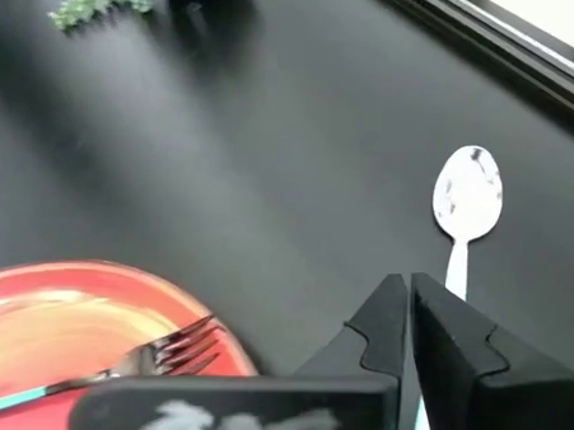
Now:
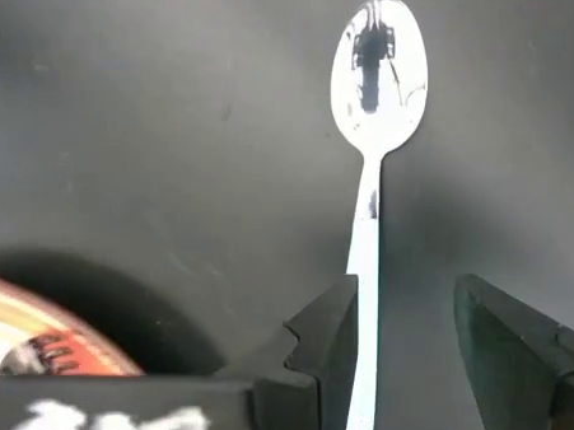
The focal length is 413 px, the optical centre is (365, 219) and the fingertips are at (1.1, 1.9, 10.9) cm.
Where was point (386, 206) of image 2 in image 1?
[470, 278]
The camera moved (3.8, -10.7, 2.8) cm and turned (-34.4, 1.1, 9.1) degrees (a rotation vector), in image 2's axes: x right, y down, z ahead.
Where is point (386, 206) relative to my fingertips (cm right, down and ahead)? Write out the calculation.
Match in image 1: (470, 278)
Lens distortion: small
Corrected for the turn = (470, 278) rotated by (34.4, -1.1, -9.1) degrees = (460, -3)
Shift in y = -3 − 206 = -209 px
Pixels from centre = -3 − 219 = -222 px
Depth = (focal length × move down − pixels from centre × move ahead) ÷ shift = (413 × (-10.7) − (-222) × 2.8) ÷ (-209) = (-4419.1 − (-621.6)) ÷ (-209) = -3797.5 ÷ (-209) = 18.2 cm
Right of the camera = (x − centre x) × depth ÷ focal length = (386 − 365) × 18.2 ÷ 413 = 0.9 cm
Down from the camera = (y − centre y) × depth ÷ focal length = (206 − 219) × 18.2 ÷ 413 = -0.6 cm
From the fingertips = (right, down, depth) − fingertips = (0.9, -0.6, 18.2) − (1.1, 1.9, 10.9) = (-0.2, -2.5, 7.3) cm
Between the fingers? no
